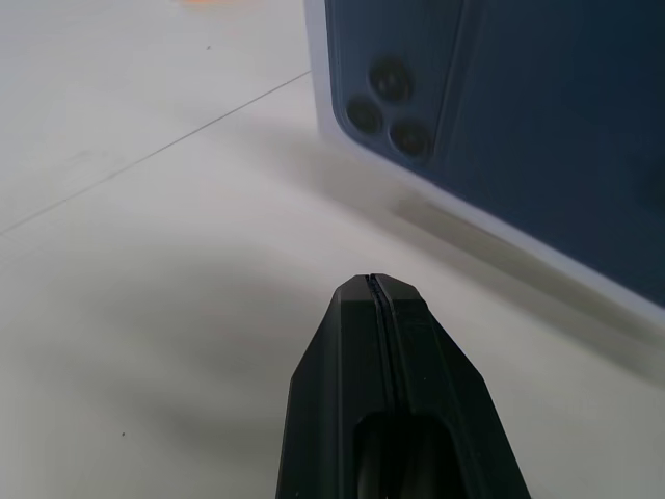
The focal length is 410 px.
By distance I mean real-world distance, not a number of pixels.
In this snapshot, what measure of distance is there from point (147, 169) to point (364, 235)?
0.132 meters

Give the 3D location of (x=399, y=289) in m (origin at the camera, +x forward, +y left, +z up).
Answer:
(0.082, -0.013, -0.008)

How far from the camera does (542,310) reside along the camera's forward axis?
17.3cm

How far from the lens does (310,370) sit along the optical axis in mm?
71

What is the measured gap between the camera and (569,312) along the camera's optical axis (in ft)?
0.566

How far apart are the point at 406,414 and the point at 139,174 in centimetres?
22.0

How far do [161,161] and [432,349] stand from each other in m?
0.217

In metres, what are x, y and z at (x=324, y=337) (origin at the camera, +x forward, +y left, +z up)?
(0.074, 0.001, -0.015)

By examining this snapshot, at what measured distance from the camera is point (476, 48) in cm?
9.6

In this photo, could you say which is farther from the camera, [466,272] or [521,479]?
[466,272]

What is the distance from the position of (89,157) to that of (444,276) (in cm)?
21.3

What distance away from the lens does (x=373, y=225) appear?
204 mm

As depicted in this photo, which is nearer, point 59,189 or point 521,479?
point 521,479

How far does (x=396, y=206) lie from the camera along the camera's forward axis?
0.212 metres

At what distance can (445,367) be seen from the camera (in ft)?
0.214

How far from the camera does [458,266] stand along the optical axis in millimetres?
188

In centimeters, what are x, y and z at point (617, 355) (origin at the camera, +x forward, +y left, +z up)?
(16.1, -11.3, -4.1)

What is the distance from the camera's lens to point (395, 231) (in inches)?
7.93

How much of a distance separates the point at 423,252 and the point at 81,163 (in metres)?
0.201
